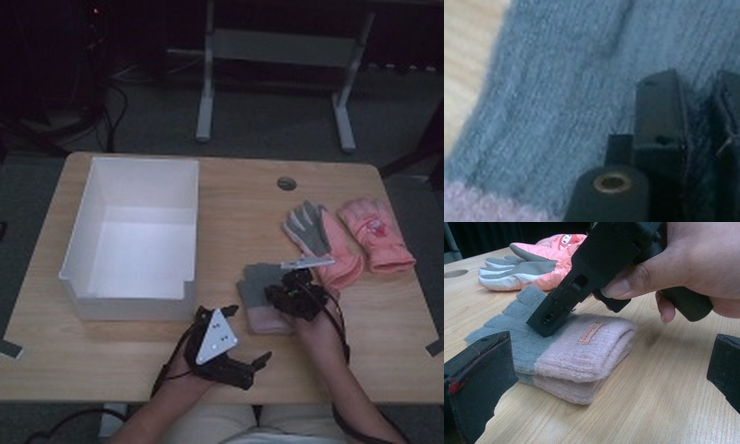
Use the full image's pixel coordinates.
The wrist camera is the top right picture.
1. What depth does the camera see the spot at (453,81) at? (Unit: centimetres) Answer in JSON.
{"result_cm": 15}
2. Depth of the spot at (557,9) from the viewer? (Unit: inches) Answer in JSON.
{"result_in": 4}
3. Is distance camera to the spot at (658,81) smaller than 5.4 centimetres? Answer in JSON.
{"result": false}
